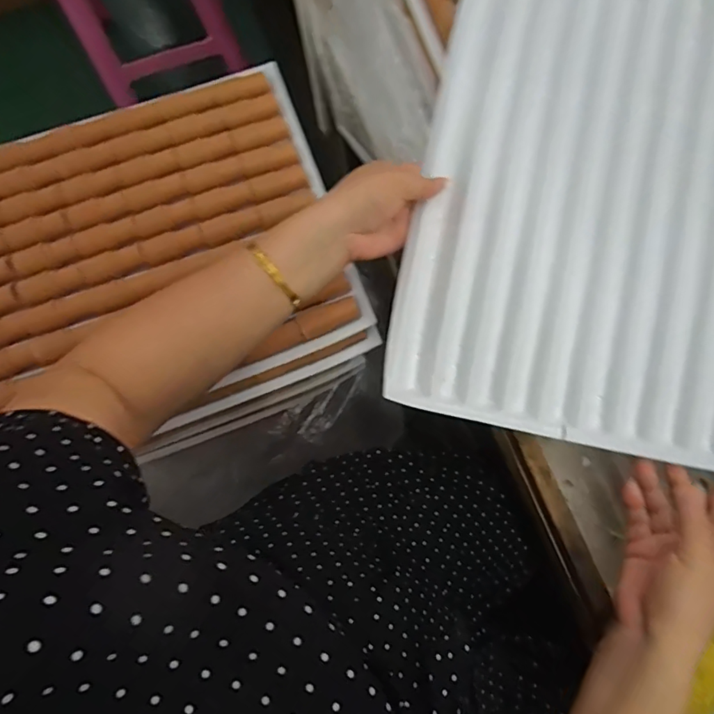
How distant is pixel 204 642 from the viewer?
0.619 feet

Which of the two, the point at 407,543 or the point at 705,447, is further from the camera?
the point at 407,543

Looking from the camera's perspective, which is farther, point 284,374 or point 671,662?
point 284,374

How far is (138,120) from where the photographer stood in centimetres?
53.3

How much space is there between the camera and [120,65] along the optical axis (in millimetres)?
1206

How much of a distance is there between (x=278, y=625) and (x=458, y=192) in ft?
1.131

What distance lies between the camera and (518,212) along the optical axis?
1.339 feet

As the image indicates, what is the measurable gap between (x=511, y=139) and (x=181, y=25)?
1507mm

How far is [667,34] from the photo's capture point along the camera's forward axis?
0.417 meters

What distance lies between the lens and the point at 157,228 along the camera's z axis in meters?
0.501

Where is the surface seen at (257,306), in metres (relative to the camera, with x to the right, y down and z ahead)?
(-0.071, -0.037, 0.378)

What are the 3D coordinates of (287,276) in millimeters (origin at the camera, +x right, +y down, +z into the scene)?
(-50, -60, 384)

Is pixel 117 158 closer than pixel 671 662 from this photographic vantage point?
No

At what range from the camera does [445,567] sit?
508mm

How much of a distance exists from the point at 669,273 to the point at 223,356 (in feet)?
1.197

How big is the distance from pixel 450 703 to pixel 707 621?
173mm

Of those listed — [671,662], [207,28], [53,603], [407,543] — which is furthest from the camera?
[207,28]

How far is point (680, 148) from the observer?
0.402m

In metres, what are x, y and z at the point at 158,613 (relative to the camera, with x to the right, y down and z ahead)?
(-0.066, 0.087, 0.174)

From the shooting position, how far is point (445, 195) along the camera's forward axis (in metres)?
0.413

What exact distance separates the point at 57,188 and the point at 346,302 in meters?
0.305

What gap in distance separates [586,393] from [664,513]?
0.108m

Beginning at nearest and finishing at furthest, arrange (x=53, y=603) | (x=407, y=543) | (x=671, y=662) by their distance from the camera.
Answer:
(x=53, y=603), (x=671, y=662), (x=407, y=543)
